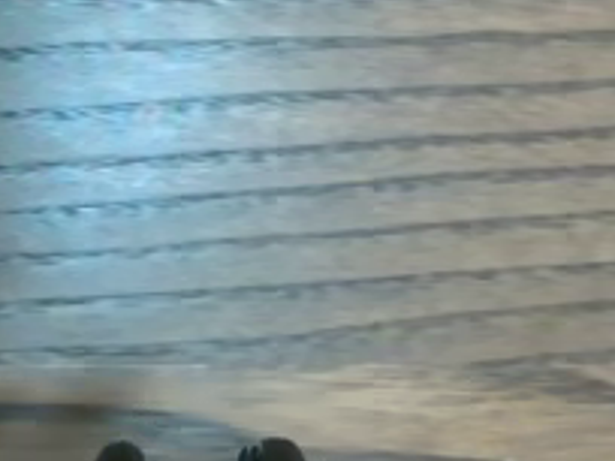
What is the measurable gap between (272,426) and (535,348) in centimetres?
4.4

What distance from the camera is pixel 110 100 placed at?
0.13 m

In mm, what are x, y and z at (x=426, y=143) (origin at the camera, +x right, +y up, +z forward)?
(17, 13, 147)

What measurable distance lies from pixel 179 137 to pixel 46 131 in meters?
0.02

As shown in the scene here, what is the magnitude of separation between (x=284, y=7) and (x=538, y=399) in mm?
71

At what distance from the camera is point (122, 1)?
12.8cm

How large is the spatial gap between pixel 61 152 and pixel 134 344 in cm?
2.7

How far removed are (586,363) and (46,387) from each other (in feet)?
0.27

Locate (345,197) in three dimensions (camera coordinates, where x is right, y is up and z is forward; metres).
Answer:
(0.005, 0.005, 0.142)

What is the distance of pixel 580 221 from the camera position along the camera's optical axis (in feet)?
0.52

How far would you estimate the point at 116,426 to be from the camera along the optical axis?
13.0cm

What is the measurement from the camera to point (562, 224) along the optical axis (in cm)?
15.7

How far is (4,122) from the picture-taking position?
12.3cm

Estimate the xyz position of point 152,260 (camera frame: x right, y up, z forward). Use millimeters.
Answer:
(-21, -4, 131)

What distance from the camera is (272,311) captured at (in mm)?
139

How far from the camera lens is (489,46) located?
151 millimetres

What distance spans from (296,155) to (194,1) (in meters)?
0.03

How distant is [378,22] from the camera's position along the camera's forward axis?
0.14 meters
